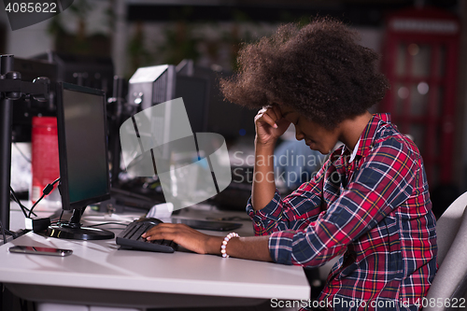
**Question:** how far between the cable at (44,194) and the black keyboard at (140,242)
(Unit: metres) Roughly is fine.
**Answer:** 0.4

**Question:** What is the distance between the camera and the shirt sleeve at (351,207)? (Unit: metres) Roughly is fine.
**Answer:** 1.6

